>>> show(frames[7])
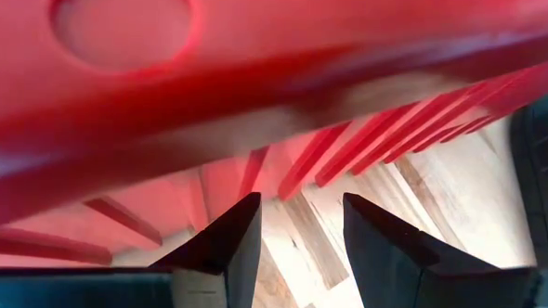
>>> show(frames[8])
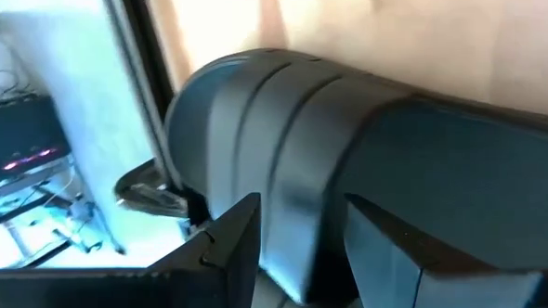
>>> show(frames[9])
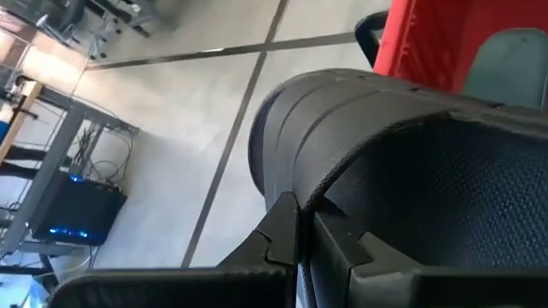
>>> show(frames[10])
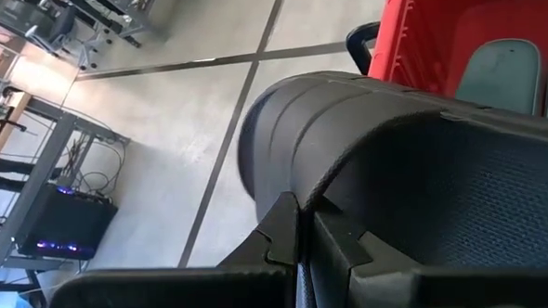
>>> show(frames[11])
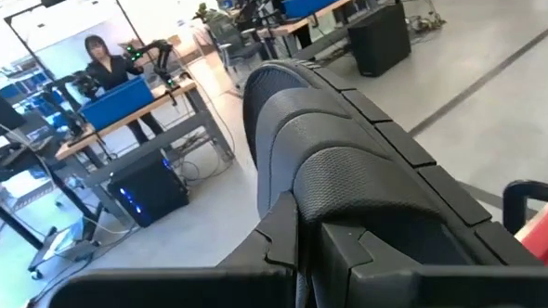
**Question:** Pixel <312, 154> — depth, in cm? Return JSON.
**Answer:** {"answer_cm": 10.6}

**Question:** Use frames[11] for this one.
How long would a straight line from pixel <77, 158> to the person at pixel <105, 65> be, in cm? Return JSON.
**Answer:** {"answer_cm": 97.9}

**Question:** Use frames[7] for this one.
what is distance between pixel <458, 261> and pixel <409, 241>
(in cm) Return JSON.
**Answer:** {"answer_cm": 1.1}

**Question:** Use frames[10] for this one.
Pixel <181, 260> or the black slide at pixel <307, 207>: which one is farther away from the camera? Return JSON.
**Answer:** {"answer": "pixel <181, 260>"}

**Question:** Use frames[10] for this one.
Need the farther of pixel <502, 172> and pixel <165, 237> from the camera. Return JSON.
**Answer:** {"answer": "pixel <165, 237>"}

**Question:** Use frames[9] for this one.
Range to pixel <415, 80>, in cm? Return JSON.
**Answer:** {"answer_cm": 30.9}

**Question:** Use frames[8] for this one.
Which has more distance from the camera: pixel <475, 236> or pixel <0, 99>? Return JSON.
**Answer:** {"answer": "pixel <0, 99>"}

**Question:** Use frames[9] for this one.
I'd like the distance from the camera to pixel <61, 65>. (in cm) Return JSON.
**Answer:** {"answer_cm": 413.2}

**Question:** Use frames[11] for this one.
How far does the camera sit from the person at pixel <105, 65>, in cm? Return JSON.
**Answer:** {"answer_cm": 289.2}

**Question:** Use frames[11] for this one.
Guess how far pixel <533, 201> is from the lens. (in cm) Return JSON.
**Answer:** {"answer_cm": 48.1}

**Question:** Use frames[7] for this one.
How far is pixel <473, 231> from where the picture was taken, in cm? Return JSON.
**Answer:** {"answer_cm": 24.5}

